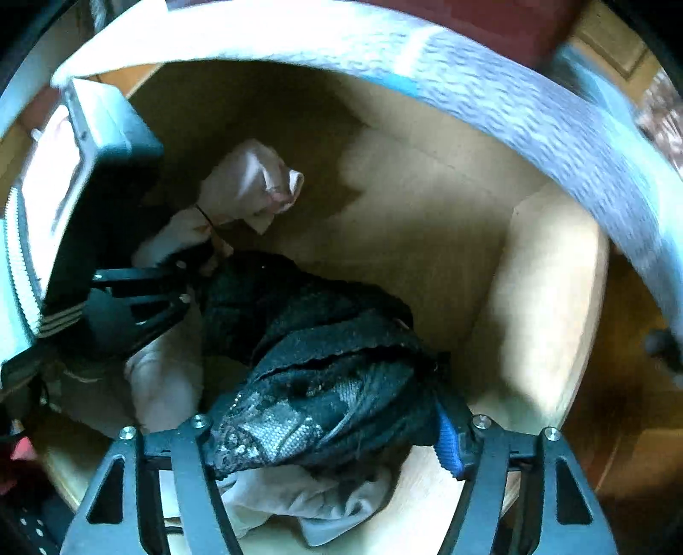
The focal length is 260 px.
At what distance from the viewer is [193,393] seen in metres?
0.13

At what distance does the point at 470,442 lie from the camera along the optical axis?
2.68 inches

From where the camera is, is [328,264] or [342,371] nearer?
[342,371]

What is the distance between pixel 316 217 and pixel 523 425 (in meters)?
0.20

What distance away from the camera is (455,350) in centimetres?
18.8

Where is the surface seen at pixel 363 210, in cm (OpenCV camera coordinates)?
(1.9, -6.5, 20.1)

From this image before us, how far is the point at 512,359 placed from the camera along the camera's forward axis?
12.8 cm

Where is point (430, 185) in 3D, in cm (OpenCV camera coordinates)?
(7.8, -9.2, 20.2)

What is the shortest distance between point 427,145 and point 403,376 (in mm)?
201

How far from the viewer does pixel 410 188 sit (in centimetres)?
20.2

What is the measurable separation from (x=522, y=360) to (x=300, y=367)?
0.397 ft

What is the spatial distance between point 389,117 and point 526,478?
253mm

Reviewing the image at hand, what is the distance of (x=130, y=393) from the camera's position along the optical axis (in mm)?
94

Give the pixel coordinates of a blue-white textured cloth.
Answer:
(534, 120)

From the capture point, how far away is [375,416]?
0.08 meters

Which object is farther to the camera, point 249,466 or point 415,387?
point 415,387

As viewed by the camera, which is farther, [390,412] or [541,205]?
[541,205]

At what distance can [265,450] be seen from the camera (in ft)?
0.22
